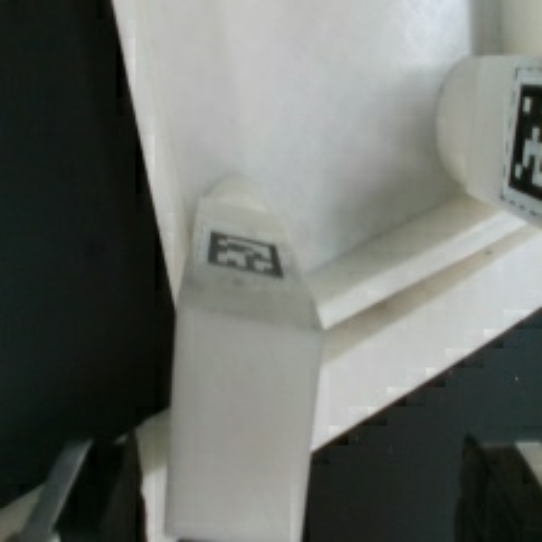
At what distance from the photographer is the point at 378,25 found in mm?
171

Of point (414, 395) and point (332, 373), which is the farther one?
point (414, 395)

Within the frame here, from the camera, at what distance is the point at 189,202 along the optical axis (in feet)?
0.558

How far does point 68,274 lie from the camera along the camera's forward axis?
0.557 ft

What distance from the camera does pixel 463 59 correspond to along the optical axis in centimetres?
17.3

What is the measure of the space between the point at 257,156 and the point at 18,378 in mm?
123

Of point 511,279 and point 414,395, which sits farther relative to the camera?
point 414,395

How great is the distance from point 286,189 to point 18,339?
12.6 centimetres

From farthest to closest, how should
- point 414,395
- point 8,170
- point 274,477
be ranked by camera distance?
point 414,395 > point 8,170 > point 274,477

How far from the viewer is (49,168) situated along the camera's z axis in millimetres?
161

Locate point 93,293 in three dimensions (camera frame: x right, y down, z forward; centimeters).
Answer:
(-8.2, 0.7, 17.3)

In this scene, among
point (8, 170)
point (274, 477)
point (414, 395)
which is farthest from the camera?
point (414, 395)

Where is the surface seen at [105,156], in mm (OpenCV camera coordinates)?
(-73, -27, 164)

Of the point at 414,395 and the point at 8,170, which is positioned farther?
the point at 414,395

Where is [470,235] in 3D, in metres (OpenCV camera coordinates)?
(0.084, -0.007, 0.165)

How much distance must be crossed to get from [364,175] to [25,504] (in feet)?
0.577

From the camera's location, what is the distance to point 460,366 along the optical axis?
0.208 meters

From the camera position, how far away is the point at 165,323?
0.180 meters

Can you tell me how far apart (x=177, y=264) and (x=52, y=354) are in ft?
0.242

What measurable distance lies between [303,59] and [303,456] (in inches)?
4.32

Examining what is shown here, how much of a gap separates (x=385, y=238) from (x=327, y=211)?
2.9cm

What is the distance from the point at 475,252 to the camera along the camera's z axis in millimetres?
169

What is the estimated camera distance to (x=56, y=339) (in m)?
0.174
